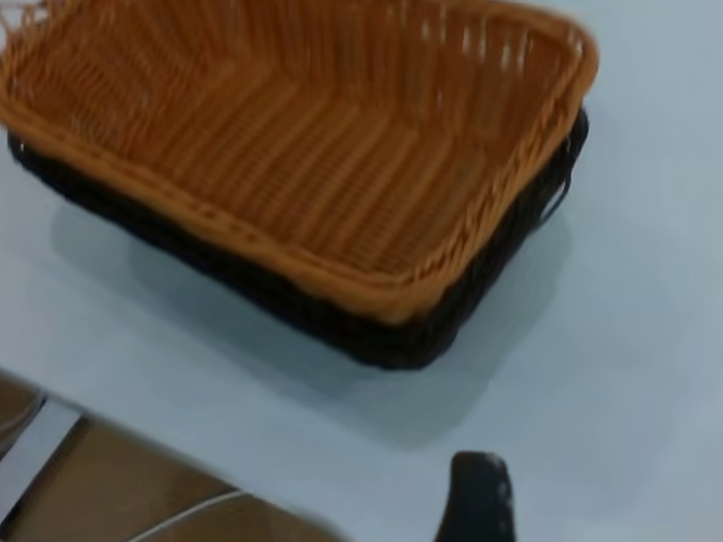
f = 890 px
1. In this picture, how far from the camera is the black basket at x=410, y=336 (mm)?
I'd estimate 439 millimeters.
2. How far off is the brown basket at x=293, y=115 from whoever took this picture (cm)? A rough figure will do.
59 centimeters, roughly.
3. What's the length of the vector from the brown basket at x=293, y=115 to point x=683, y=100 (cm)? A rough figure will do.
Looks like 28 centimeters.
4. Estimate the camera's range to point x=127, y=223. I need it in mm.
479 millimeters.
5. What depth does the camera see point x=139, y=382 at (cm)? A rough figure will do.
I'd estimate 54 centimeters.
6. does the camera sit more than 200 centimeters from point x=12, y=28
no
